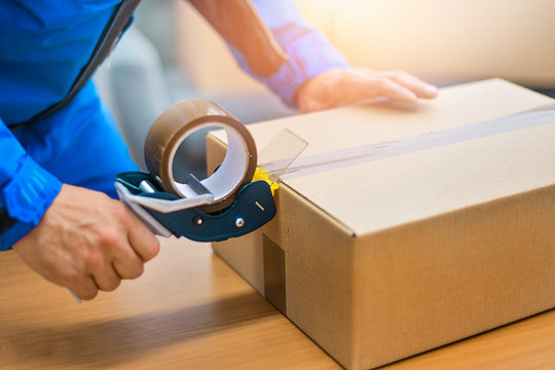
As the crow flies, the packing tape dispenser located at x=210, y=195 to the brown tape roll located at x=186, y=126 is 6.7cm.
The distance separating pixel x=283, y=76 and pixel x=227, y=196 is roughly 40.7cm.
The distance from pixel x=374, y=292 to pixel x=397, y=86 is 36.1cm.
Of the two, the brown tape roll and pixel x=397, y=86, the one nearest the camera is the brown tape roll.
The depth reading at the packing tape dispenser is 93.6cm.
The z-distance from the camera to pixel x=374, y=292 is 90.4cm.
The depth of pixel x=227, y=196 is 95.8cm.
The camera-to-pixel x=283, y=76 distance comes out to 133.2cm.
